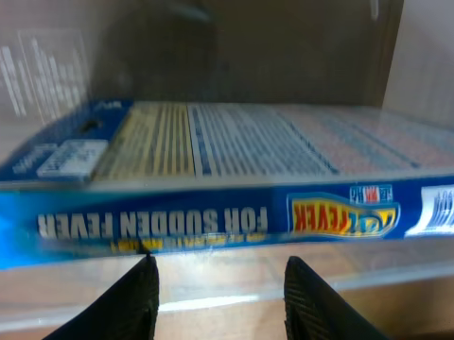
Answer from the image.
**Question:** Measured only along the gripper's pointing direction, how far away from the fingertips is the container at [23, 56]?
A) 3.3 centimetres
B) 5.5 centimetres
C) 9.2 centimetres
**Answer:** C

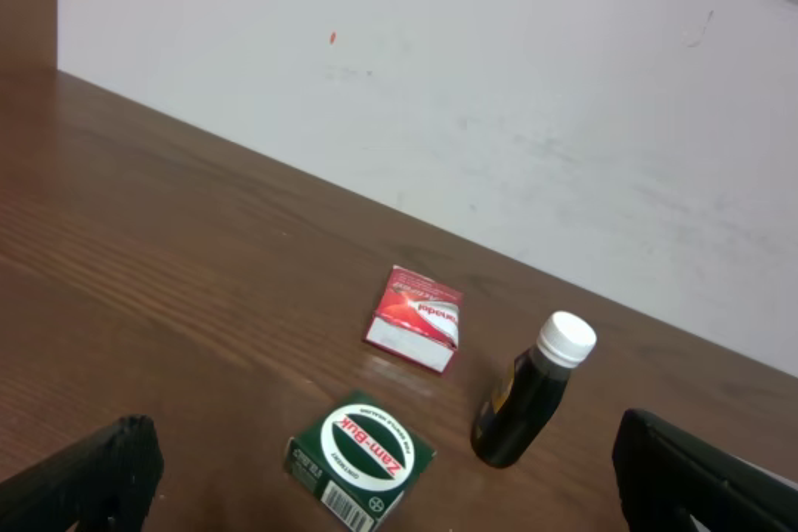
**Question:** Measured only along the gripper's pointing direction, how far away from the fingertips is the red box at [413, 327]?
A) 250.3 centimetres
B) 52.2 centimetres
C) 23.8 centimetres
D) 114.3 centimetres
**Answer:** C

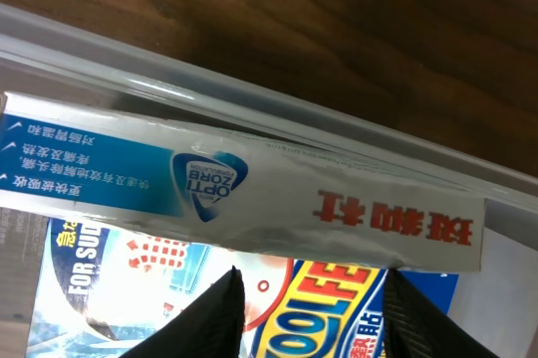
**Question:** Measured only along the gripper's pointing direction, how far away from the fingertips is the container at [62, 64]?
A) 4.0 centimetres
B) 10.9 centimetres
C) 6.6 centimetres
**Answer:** C

